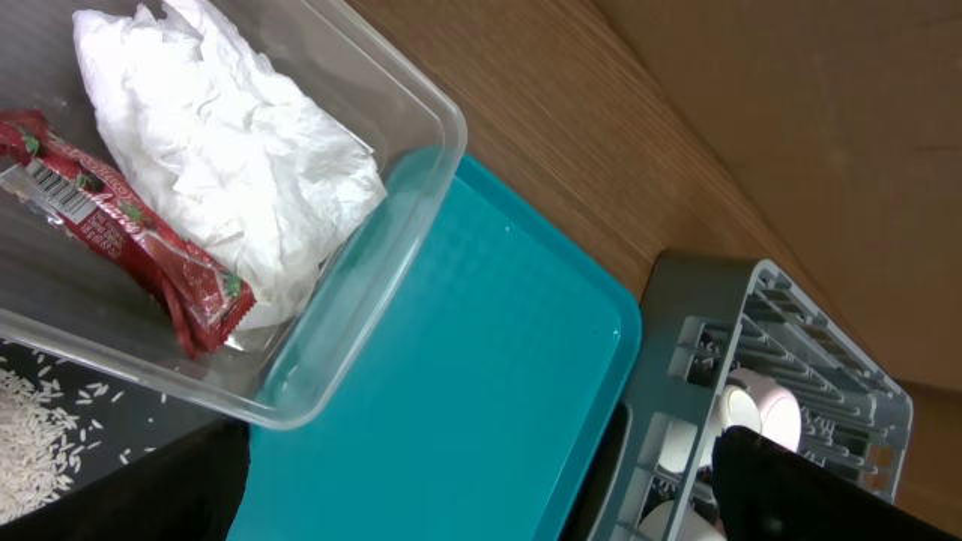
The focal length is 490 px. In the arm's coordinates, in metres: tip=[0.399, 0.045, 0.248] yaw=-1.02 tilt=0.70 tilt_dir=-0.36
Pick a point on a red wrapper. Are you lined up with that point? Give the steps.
Red wrapper: pixel (205, 298)
Where the gripper would land if lowered straight down: (264, 309)
Gap right in the picture: about -0.031 m
Gap up in the picture: about 0.010 m
Picture right, in the arm's axes = (cos(yaw), sin(yaw)) = (cos(-1.02), sin(-1.02)) = (0.523, -0.852)
Picture up, in the arm's axes = (-sin(yaw), cos(yaw)) = (0.852, 0.523)
Move = gap right * picture right + gap up * picture up = -0.031 * (0.523, -0.852) + 0.010 * (0.852, 0.523) = (-0.008, 0.032) m
Target = tip + move = (0.399, 0.045) + (-0.008, 0.032) = (0.391, 0.077) m
Length of the move = sqrt((-0.008)^2 + 0.032^2) = 0.033 m
Lined up (within 0.02 m)? 0.033 >= 0.02, so no
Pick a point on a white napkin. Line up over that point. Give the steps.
White napkin: pixel (242, 164)
Where the gripper would land if lowered straight down: (264, 309)
Gap right in the picture: about -0.012 m
Gap up in the picture: about 0.082 m
Picture right, in the arm's axes = (cos(yaw), sin(yaw)) = (cos(-1.02), sin(-1.02)) = (0.523, -0.852)
Picture up, in the arm's axes = (-sin(yaw), cos(yaw)) = (0.852, 0.523)
Move = gap right * picture right + gap up * picture up = -0.012 * (0.523, -0.852) + 0.082 * (0.852, 0.523) = (0.064, 0.053) m
Target = tip + move = (0.399, 0.045) + (0.064, 0.053) = (0.463, 0.098) m
Length of the move = sqrt(0.064^2 + 0.053^2) = 0.083 m
Lined up before the move (within 0.02 m)? 0.083 >= 0.02, so no
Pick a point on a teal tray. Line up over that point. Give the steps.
Teal tray: pixel (442, 453)
Where the gripper would land if lowered straight down: (264, 309)
Gap right in the picture: about 0.135 m
Gap up in the picture: about -0.126 m
Picture right, in the arm's axes = (cos(yaw), sin(yaw)) = (cos(-1.02), sin(-1.02)) = (0.523, -0.852)
Picture up, in the arm's axes = (-sin(yaw), cos(yaw)) = (0.852, 0.523)
Move = gap right * picture right + gap up * picture up = 0.135 * (0.523, -0.852) + (-0.126) * (0.852, 0.523) = (-0.037, -0.181) m
Target = tip + move = (0.399, 0.045) + (-0.037, -0.181) = (0.362, -0.136) m
Length of the move = sqrt((-0.037)^2 + (-0.181)^2) = 0.185 m
Lined up before the move (within 0.02 m)? 0.185 >= 0.02, so no
